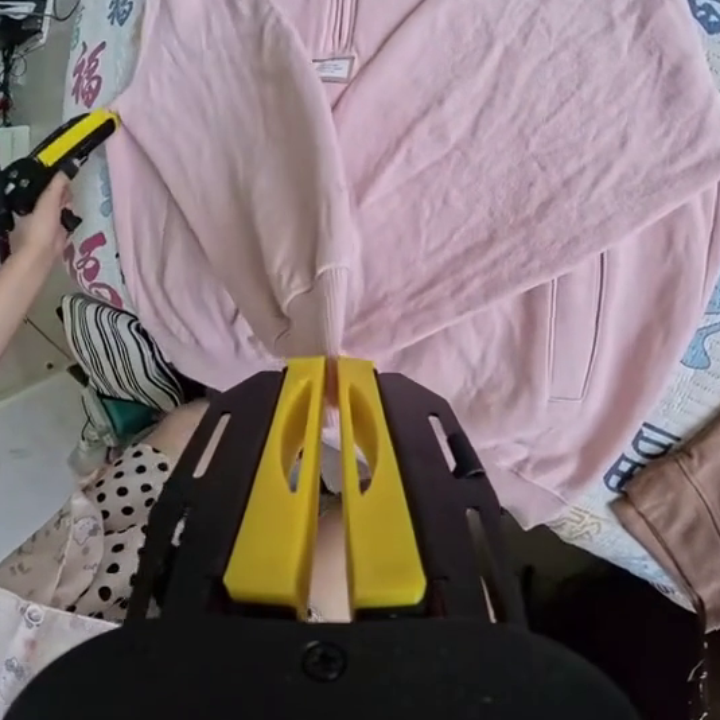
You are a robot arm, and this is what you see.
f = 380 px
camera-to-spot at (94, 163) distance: 24 in.
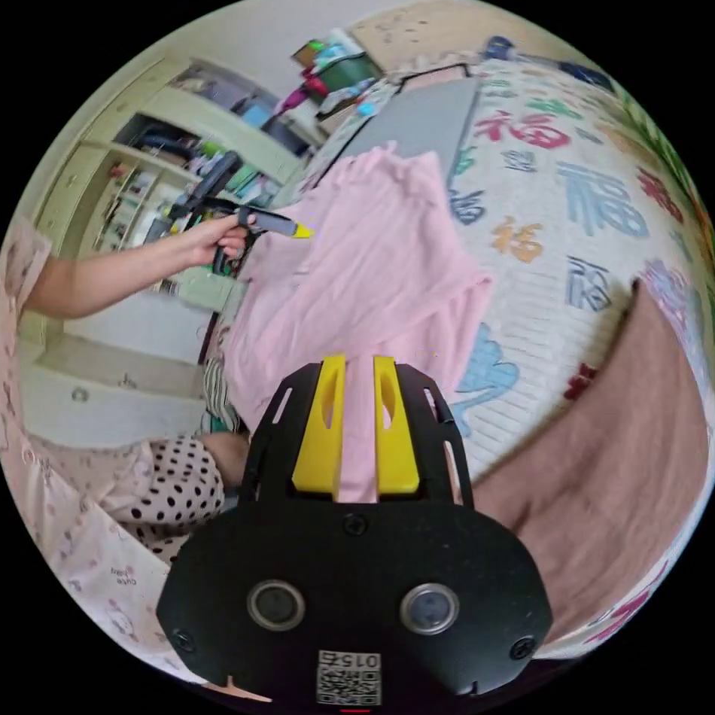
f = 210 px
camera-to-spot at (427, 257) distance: 13 in.
